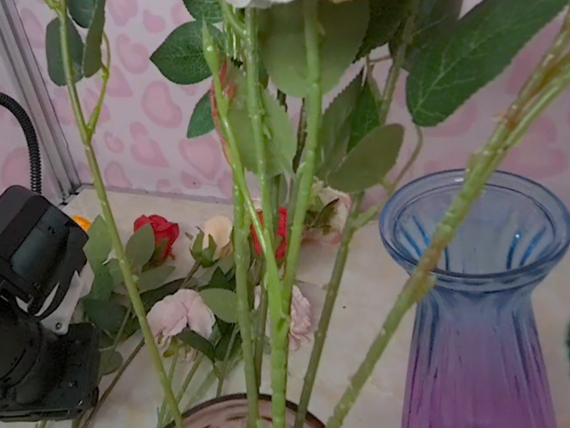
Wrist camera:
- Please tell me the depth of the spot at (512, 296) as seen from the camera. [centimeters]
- 30.7 centimeters
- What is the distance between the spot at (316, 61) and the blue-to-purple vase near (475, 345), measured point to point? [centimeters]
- 20.0 centimeters
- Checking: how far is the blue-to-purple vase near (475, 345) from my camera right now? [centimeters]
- 33.9 centimeters
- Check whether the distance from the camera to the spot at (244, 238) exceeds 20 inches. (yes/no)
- No
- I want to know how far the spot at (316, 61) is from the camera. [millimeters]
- 213 millimeters
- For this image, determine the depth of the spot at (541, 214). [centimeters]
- 33.2 centimeters
